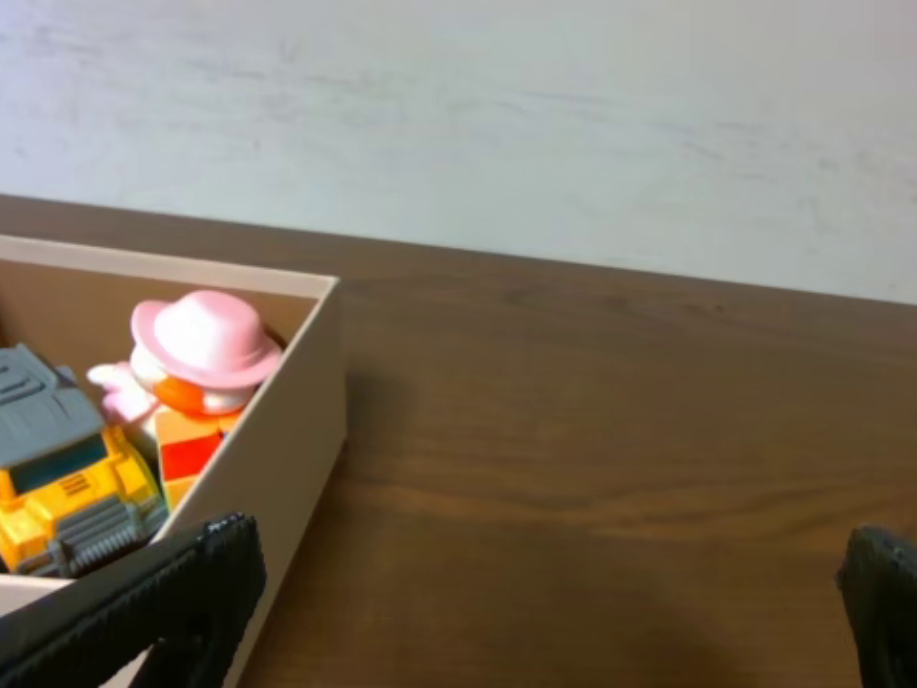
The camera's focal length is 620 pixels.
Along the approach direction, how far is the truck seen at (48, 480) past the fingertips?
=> 0.119 meters
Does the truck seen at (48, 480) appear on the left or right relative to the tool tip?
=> Left
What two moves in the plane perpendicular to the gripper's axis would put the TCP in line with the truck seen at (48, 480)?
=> Left by 0.192 meters, down by 0.075 meters
